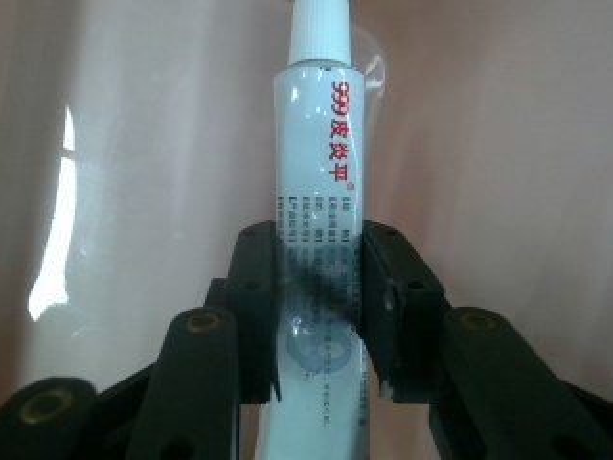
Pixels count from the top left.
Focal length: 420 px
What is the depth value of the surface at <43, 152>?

14.9 cm.

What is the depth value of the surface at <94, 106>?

15.3 cm.

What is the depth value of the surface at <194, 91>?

16.3 cm.

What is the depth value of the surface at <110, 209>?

16.0 cm.

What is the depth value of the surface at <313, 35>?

9.6 cm.

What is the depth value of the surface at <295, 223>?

9.6 cm.

